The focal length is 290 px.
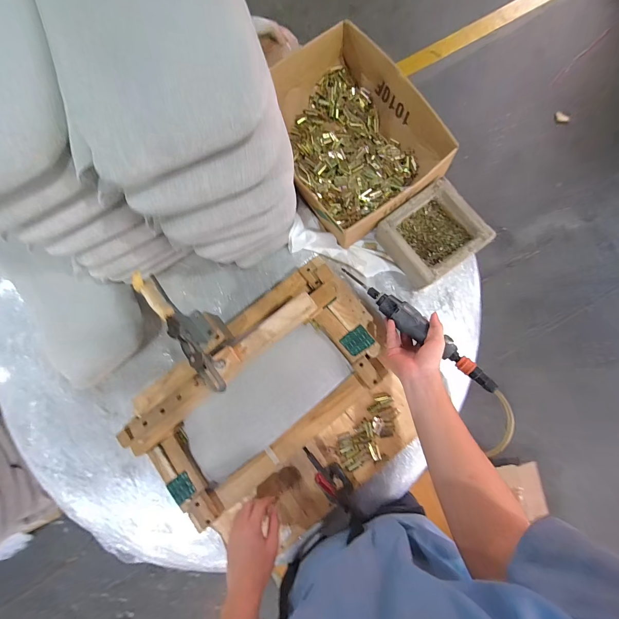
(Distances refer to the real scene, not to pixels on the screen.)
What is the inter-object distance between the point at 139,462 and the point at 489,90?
7.637ft

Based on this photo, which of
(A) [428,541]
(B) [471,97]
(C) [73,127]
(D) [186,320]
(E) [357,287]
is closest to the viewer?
(C) [73,127]

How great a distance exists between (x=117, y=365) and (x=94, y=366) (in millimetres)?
60

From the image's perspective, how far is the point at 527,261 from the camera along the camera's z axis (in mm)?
1553

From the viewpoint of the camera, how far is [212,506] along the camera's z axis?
0.57m

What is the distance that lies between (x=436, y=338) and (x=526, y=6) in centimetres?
242.8

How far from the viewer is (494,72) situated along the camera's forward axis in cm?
162.1

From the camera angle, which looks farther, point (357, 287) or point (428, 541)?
point (357, 287)

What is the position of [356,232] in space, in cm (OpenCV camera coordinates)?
(9.4, -15.6, 59.6)

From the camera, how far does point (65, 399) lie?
68.0 cm

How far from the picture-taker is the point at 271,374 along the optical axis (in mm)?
587

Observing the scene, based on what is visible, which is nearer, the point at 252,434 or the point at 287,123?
the point at 252,434

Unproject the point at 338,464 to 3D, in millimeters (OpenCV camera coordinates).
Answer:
(60, 320, 608)

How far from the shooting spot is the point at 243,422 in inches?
23.01

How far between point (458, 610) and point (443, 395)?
0.27 metres

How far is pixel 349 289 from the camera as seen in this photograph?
655 mm

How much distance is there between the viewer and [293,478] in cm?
61.0

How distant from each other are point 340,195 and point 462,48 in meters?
1.76

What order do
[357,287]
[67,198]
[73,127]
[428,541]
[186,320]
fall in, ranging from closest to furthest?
1. [73,127]
2. [67,198]
3. [428,541]
4. [186,320]
5. [357,287]

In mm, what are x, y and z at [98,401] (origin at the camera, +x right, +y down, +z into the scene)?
(-490, 215, 686)

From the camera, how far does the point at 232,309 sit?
0.70 m

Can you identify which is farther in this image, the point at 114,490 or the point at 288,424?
the point at 114,490

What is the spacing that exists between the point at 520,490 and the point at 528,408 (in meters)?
0.44
